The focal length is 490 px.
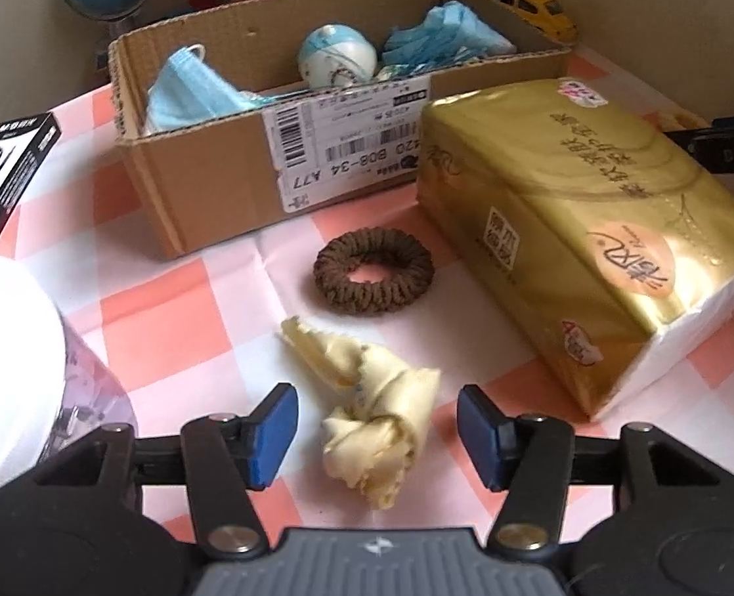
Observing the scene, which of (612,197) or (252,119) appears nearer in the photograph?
(612,197)

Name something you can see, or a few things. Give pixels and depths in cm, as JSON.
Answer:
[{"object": "gold tissue pack", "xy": [580, 225], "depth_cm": 14.4}, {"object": "cardboard box", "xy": [252, 153], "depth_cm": 19.1}, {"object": "knotted cream cloth", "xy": [373, 415], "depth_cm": 14.2}, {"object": "brown scrunchie", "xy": [373, 269], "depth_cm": 21.2}]

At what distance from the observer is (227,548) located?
60mm

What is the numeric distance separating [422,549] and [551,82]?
212 mm

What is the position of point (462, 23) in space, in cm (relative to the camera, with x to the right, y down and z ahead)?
(5.3, -15.3, 24.0)

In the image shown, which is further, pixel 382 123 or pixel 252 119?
pixel 382 123

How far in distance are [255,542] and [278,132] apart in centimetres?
16.4

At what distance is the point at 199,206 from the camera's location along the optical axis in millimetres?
200

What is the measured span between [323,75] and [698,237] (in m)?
0.212

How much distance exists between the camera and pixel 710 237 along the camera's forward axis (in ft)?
0.459

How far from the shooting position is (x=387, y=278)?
195 mm

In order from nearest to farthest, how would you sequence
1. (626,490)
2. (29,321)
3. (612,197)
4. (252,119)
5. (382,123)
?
(626,490) → (29,321) → (612,197) → (252,119) → (382,123)

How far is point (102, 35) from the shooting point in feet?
2.914

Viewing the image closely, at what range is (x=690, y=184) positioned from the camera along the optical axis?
0.157m

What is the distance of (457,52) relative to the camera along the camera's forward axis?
0.249 m

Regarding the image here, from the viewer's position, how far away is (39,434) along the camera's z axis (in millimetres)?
108

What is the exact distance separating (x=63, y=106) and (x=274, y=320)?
0.992 feet

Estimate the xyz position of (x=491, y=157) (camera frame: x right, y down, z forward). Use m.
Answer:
(0.045, -0.050, 0.167)
